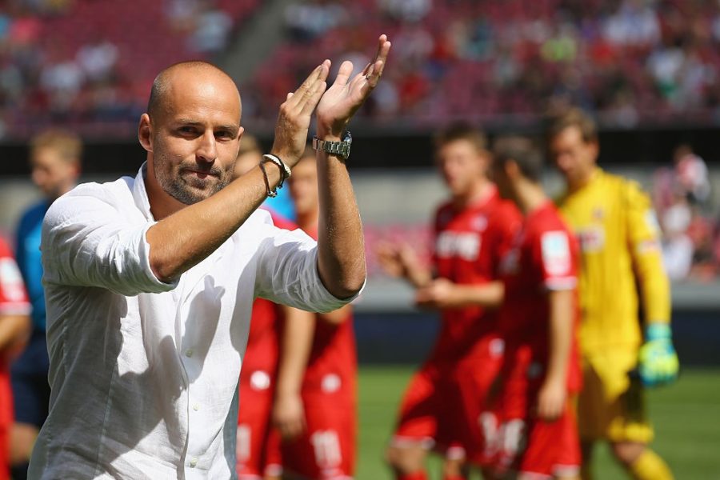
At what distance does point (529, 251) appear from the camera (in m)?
12.1

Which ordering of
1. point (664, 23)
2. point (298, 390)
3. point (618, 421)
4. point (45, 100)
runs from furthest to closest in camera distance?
point (45, 100) > point (664, 23) > point (618, 421) > point (298, 390)

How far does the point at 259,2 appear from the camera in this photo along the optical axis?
59.7 meters

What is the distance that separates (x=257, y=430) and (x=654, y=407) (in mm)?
13499

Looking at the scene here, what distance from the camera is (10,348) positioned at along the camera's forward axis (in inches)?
437

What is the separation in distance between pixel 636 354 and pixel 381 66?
332 inches

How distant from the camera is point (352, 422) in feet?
40.1

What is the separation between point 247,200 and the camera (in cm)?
530

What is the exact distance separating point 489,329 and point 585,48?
33.9 m

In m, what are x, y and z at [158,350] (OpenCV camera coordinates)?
(-0.57, 0.31, 5.92)

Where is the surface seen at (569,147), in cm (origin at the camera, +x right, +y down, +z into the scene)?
(139, -61, 1386)

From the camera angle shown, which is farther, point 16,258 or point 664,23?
point 664,23

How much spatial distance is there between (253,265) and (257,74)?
4854cm

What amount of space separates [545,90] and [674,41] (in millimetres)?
3167

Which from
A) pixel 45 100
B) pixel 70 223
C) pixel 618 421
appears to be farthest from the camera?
pixel 45 100

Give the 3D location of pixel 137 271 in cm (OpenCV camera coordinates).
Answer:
(-55, 8, 516)

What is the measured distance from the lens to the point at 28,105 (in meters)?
55.3

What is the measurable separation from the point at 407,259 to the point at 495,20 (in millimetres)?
39109

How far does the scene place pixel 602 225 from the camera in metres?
14.0

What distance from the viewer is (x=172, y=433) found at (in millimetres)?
5898

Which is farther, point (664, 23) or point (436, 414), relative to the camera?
point (664, 23)

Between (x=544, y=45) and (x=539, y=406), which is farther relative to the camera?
(x=544, y=45)

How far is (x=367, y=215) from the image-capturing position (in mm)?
42281
